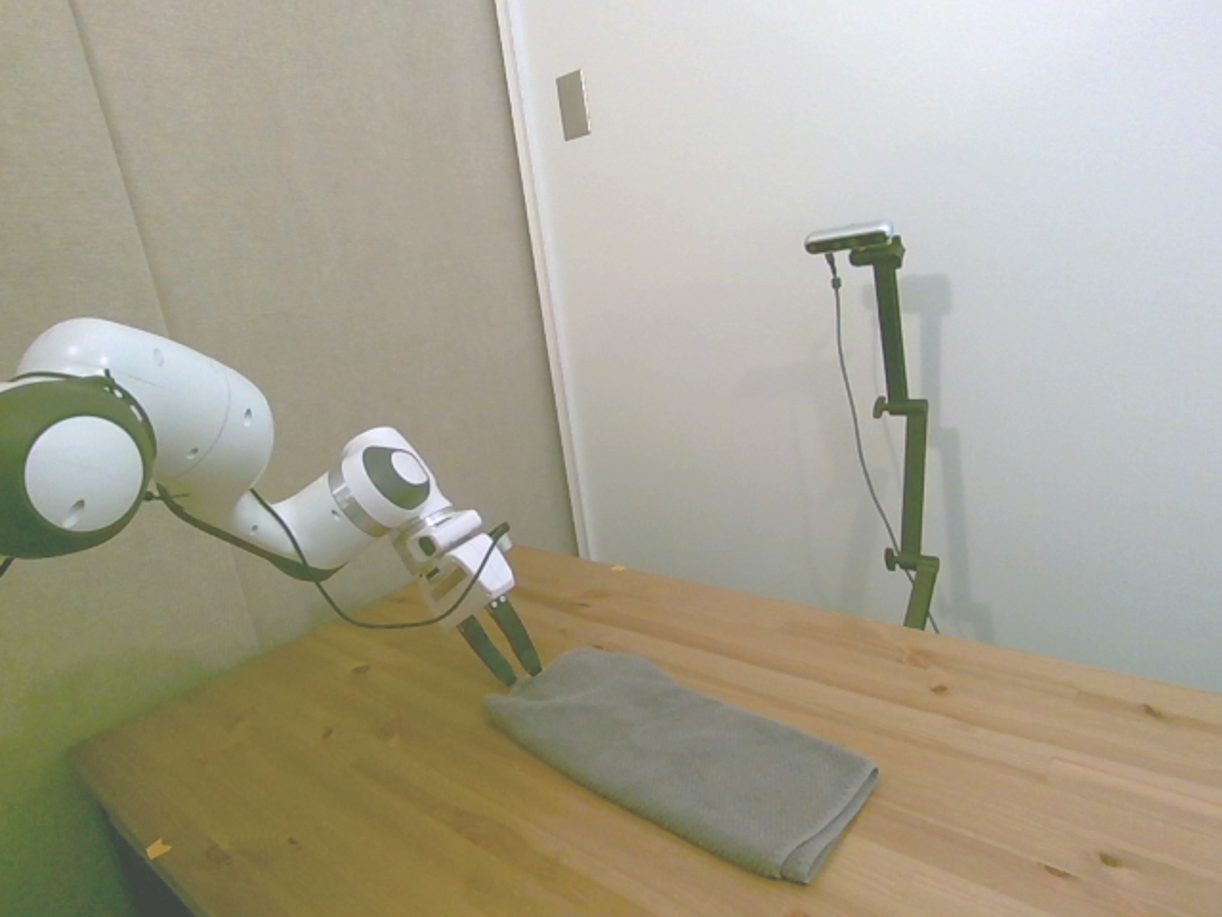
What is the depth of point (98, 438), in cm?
45.0
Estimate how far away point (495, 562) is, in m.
0.852
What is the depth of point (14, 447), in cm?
41.5
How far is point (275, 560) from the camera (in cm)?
80.2
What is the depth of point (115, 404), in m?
0.478
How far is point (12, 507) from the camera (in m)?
0.415
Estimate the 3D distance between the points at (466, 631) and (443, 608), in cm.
4.1
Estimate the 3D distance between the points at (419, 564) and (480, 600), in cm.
8.9
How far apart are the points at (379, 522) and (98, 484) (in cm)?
37.9
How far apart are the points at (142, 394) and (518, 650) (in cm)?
48.4
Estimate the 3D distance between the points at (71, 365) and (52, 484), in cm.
12.7
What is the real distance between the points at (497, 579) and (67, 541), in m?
0.452
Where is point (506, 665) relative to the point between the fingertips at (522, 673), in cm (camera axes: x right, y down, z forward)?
-2.4, 0.1, 3.7
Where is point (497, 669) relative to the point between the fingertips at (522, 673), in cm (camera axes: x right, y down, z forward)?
-3.5, 0.3, 2.9
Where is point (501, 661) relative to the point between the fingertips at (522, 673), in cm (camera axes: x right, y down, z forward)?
-3.1, -0.5, 3.5
